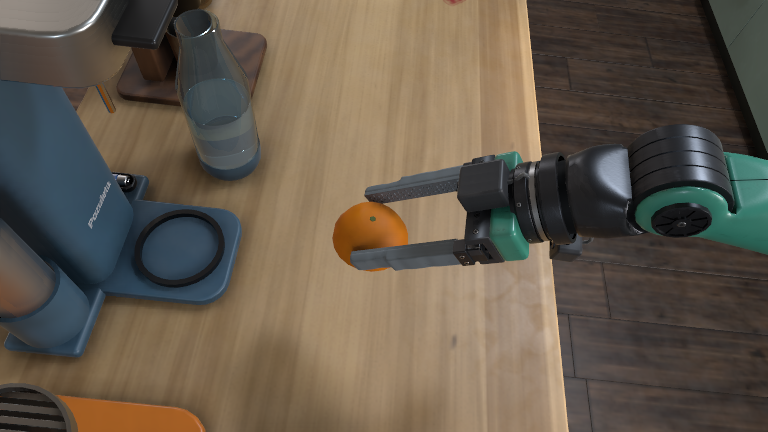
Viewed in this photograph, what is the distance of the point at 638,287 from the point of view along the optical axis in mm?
1697

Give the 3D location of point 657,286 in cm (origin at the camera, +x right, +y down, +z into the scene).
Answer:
(86.4, 22.3, 170.4)

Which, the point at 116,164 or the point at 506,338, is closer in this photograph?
the point at 506,338

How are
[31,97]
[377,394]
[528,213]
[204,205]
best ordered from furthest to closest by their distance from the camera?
[204,205] > [377,394] > [31,97] > [528,213]

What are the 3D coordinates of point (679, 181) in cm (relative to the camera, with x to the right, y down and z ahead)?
(18.5, -2.2, 33.8)

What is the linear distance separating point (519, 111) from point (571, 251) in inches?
15.92

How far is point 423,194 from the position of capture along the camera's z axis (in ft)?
1.600

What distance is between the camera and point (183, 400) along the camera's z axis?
55.9 cm

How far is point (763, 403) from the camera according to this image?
1530 mm

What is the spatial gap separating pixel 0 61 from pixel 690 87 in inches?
95.94

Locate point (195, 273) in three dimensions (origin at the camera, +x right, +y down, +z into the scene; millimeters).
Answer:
(-216, 66, 618)

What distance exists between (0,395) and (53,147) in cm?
20.6

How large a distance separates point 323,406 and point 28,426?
263mm

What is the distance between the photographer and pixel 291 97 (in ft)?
2.610

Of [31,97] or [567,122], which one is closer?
[31,97]

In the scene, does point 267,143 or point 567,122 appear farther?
point 567,122

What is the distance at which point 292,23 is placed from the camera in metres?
0.882

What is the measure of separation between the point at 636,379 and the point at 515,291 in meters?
1.110

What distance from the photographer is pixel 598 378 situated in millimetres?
1531

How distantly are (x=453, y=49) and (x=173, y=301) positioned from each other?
576mm

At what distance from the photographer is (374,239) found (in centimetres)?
47.5

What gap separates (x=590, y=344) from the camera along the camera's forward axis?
5.195ft

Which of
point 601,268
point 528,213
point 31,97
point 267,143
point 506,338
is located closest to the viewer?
point 528,213
